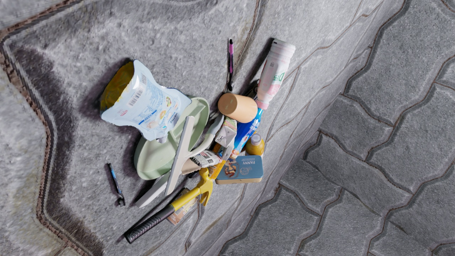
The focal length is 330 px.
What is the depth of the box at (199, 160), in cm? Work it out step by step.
Edges: (181, 170), (221, 158)
Real size ≈ 11.7 cm
Apparent size = √((221 - 181)² + (170 - 158)²) = 42 px
Distance = focal length × real size / apparent size = 330 × 11.7 / 42 = 91.9 cm
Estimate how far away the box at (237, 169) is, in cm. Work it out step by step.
Edges: (216, 177), (263, 174)
Real size ≈ 16.4 cm
Apparent size = √((263 - 216)² + (177 - 174)²) = 47 px
Distance = focal length × real size / apparent size = 330 × 16.4 / 47 = 115.1 cm
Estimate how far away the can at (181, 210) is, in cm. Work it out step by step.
Edges: (196, 196), (172, 223)
Real size ≈ 11.9 cm
Apparent size = √((196 - 172)² + (223 - 196)²) = 36 px
Distance = focal length × real size / apparent size = 330 × 11.9 / 36 = 109.1 cm
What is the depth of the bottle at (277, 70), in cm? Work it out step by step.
Edges: (284, 41), (260, 108)
Real size ≈ 20.3 cm
Apparent size = √((284 - 260)² + (108 - 41)²) = 71 px
Distance = focal length × real size / apparent size = 330 × 20.3 / 71 = 94.4 cm
